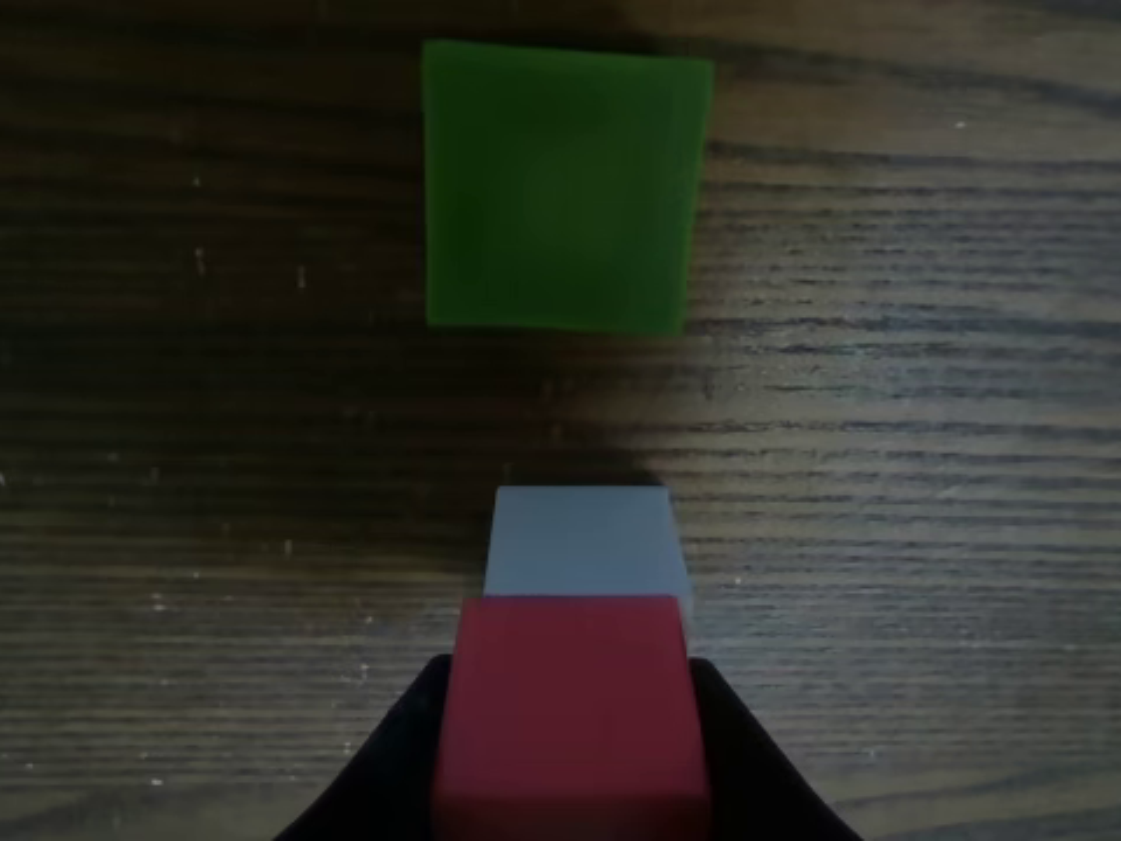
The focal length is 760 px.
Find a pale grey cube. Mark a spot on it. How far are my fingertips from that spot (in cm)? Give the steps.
Where the fingertips would meet: pixel (578, 702), depth ≈ 9.6 cm
Pale grey cube: pixel (587, 543), depth ≈ 10.3 cm
Forward = object depth - fingertip depth = 10.3 - 9.6 = 0.7 cm
Right of the fingertips ≈ 0.1 cm
Down from the fingertips ≈ -1.9 cm
Straight-line distance = √(forward² + right² + down²) = √(0.7² + 0.1² + (-1.9)²) = 2.0 cm
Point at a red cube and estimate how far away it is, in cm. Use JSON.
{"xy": [564, 699], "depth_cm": 7.7}
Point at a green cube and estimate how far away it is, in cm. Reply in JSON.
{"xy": [564, 181], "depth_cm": 6.9}
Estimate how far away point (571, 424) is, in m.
0.11
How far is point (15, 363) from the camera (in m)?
0.10
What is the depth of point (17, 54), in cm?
8.7
